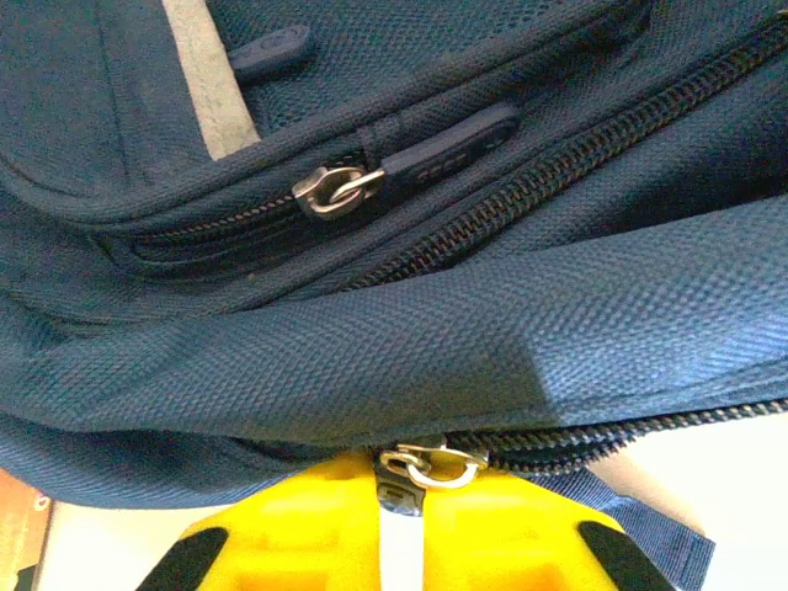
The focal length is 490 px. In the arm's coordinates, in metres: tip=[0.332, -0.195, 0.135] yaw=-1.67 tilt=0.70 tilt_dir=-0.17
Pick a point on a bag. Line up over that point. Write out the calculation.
Bag: pixel (488, 224)
Spot straight below the gripper: (402, 474)
Offset right in the image ≈ 0.019 m
Offset up in the image ≈ 0.051 m
Image right, in the arm's axes = (cos(yaw), sin(yaw)) = (cos(-1.67), sin(-1.67)) = (-0.099, -0.995)
Image up, in the arm's axes = (-sin(yaw), cos(yaw)) = (0.995, -0.099)
Move = offset right * image right + offset up * image up = 0.019 * (-0.099, -0.995) + 0.051 * (0.995, -0.099) = (0.049, -0.024) m
Target = tip + move = (0.332, -0.195) + (0.049, -0.024) = (0.381, -0.219) m
Distance to move = sqrt(0.049^2 + (-0.024)^2) = 0.055 m
Lined up before moving (within 0.02 m)? 0.055 >= 0.02, so no
